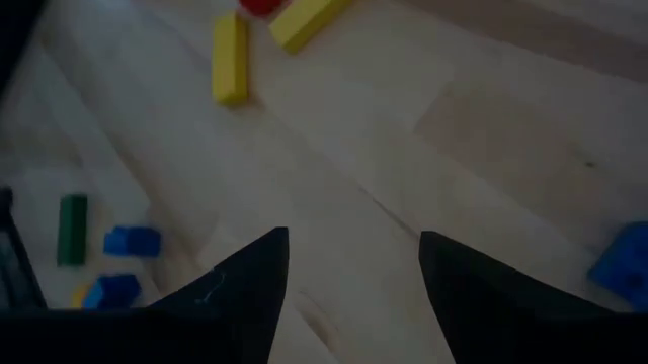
Looking through the camera, pixel x=621, y=250 is about 13.9cm away.
Seen from the camera, pixel x=468, y=232 lies at a depth of 17.8cm.
Between pixel x=154, y=201 and pixel x=539, y=16, the nearer to the camera turns out to be pixel x=539, y=16.
Measured in 3D, the distance from pixel x=621, y=250 to pixel x=483, y=140 is 7.8cm.
